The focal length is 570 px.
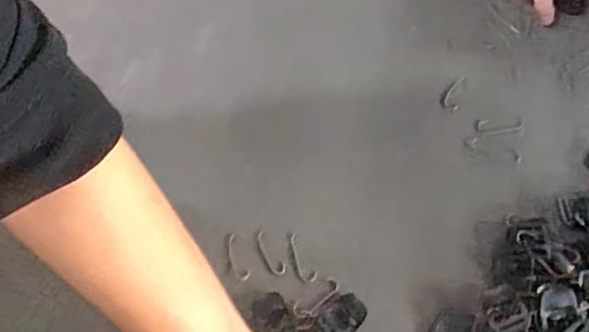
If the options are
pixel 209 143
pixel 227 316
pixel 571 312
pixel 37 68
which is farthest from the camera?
pixel 209 143

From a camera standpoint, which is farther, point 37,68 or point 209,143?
point 209,143

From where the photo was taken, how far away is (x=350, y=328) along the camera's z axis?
0.459 metres

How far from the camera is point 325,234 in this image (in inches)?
19.81

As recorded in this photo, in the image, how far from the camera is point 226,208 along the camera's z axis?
0.509 m

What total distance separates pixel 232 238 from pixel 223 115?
13.6 cm

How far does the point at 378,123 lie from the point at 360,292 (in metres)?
0.171

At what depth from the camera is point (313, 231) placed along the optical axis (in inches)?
19.85

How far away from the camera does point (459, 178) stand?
1.738 feet

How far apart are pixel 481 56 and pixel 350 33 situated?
0.136 m

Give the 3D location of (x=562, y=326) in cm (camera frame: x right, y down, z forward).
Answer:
(19.9, 11.8, 44.5)

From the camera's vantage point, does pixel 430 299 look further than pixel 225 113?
No

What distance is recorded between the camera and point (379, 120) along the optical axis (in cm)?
56.3

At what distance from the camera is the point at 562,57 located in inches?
22.90

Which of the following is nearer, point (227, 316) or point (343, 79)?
point (227, 316)

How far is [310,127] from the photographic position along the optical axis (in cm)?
56.6

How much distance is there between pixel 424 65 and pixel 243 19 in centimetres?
19.6

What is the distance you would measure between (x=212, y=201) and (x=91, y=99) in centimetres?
24.2

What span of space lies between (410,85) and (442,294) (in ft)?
0.692

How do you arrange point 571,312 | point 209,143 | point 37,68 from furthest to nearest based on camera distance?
point 209,143, point 571,312, point 37,68

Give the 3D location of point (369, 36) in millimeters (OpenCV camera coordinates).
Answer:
(79, -138, 602)

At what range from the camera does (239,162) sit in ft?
1.772

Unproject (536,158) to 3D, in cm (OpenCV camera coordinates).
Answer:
(21.9, -0.8, 52.9)
